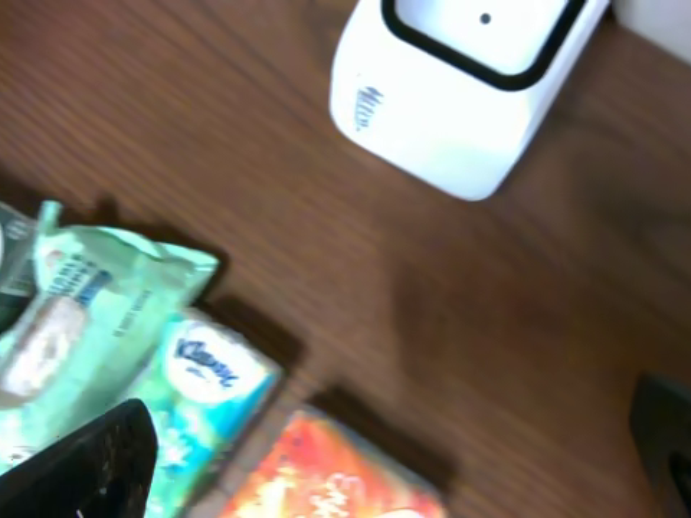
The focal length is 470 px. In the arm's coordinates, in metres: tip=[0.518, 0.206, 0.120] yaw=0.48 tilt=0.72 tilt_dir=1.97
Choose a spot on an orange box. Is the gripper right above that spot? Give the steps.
Orange box: pixel (340, 482)
Where the gripper would land: (358, 410)
Gap right in the picture ≈ -0.008 m
Gap up in the picture ≈ -0.026 m
Picture right, in the arm's axes = (cos(yaw), sin(yaw)) = (cos(0.48), sin(0.48)) = (0.887, 0.462)
Picture up, in the arm's axes = (-sin(yaw), cos(yaw)) = (-0.462, 0.887)
Move = gap right * picture right + gap up * picture up = -0.008 * (0.887, 0.462) + (-0.026) * (-0.462, 0.887) = (0.005, -0.027) m
Goal = tip + move = (0.518, 0.206) + (0.005, -0.027) = (0.523, 0.179) m
Distance to move = sqrt(0.005^2 + (-0.027)^2) = 0.027 m
Lined up (within 0.02 m)? 0.027 >= 0.02, so no
